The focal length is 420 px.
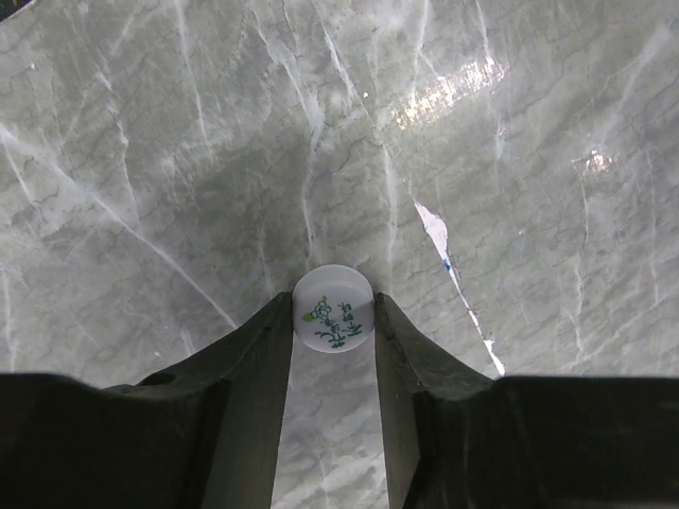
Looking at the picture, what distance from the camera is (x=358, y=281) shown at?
14.3 cm

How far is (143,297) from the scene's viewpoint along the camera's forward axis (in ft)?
0.484

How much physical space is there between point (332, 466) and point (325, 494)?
2.0 cm

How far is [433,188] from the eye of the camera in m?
0.137

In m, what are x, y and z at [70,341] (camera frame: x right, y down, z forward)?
(-0.103, 0.033, 0.154)

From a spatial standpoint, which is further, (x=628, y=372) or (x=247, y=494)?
(x=628, y=372)

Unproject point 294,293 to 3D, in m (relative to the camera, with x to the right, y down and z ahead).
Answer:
(-0.019, 0.014, 0.147)

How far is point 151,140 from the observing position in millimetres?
126

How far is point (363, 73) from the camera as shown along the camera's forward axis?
121 mm

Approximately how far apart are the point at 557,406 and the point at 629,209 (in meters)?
0.143

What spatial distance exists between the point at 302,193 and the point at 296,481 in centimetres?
13.9

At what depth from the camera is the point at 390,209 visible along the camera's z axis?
14.0 cm

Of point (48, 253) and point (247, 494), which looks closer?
point (247, 494)

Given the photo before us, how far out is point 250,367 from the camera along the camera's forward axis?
8.7cm

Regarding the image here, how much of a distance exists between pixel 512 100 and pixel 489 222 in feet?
0.131

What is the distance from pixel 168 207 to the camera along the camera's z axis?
13.5 centimetres

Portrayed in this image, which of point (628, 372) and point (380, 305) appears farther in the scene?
point (628, 372)
